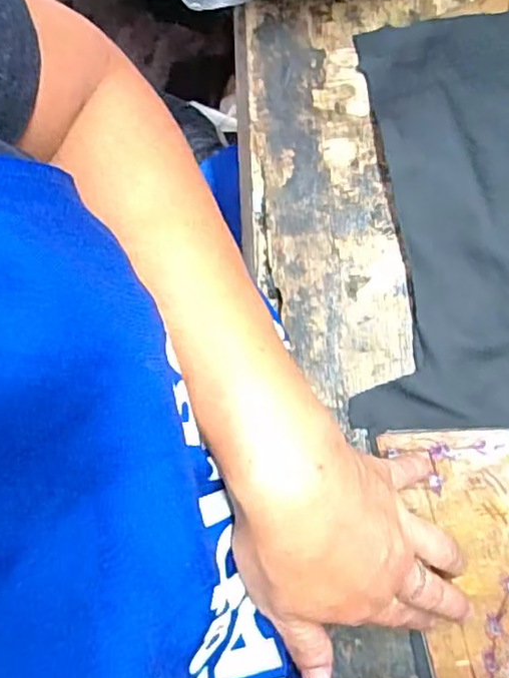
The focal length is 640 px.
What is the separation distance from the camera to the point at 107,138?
266 mm

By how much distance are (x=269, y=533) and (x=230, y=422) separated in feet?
0.145

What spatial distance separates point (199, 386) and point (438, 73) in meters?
0.246

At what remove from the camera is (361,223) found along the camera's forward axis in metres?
0.369

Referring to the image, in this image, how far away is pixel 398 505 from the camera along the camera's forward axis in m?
0.294

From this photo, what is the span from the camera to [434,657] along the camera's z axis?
1.107 ft

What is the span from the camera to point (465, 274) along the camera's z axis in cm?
34.8

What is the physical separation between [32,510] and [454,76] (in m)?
0.322

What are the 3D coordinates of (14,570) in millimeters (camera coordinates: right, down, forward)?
(-58, 56, 172)

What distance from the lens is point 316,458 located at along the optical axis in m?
0.247

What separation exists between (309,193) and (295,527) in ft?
0.658

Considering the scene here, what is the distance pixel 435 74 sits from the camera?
1.188ft

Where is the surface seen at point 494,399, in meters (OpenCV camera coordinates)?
(0.132, 0.032, 0.342)

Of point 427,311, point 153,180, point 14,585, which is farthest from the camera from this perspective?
point 427,311

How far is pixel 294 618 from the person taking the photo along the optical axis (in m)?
0.279

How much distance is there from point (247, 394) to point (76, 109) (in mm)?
137

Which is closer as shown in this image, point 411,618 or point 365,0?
point 411,618

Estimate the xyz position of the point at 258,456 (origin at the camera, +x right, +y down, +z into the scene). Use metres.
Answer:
(0.003, 0.043, 0.244)

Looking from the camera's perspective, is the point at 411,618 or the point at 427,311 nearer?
the point at 411,618

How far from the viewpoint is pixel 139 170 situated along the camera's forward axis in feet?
0.866

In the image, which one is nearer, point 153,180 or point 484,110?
point 153,180

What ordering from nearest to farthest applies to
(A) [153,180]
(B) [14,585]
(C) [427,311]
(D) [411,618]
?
(B) [14,585] < (A) [153,180] < (D) [411,618] < (C) [427,311]

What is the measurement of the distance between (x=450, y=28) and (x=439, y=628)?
34.1cm
